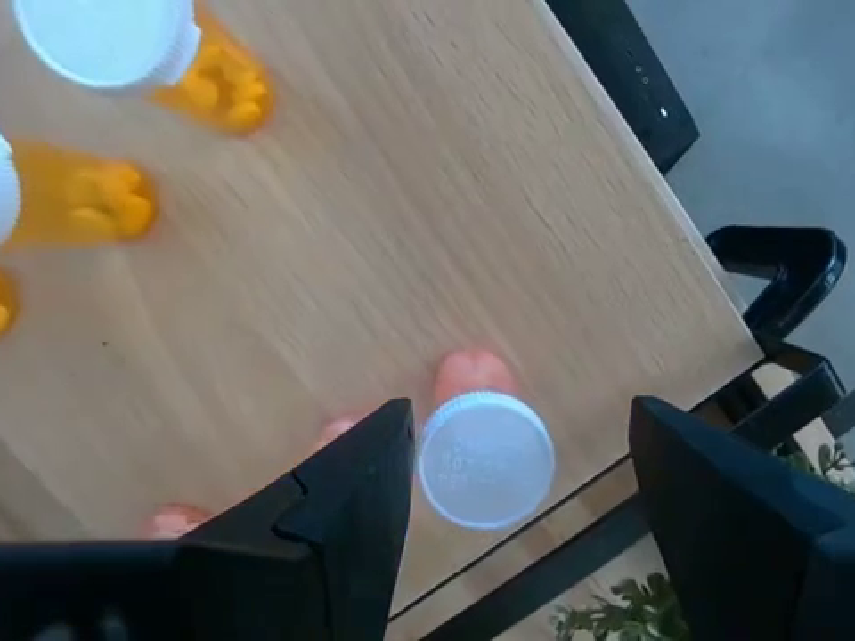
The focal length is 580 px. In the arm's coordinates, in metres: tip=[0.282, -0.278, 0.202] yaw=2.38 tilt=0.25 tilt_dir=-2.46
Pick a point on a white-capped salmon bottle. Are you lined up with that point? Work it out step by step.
White-capped salmon bottle: pixel (487, 458)
Going straight down, the gripper lands at: (505, 360)
Error right in the image ~ -0.007 m
Error up in the image ~ -0.020 m
Image right, in the arm's axes = (cos(yaw), sin(yaw)) = (cos(2.38), sin(2.38)) = (-0.724, 0.690)
Image up, in the arm's axes = (-sin(yaw), cos(yaw)) = (-0.690, -0.724)
Move = error right * image right + error up * image up = -0.007 * (-0.724, 0.690) + (-0.020) * (-0.690, -0.724) = (0.019, 0.010) m
Target = tip + move = (0.282, -0.278) + (0.019, 0.010) = (0.301, -0.268) m
Length of the move = sqrt(0.019**2 + 0.010**2) = 0.021 m
Lined up (within 0.02 m)? 0.021 >= 0.02, so no
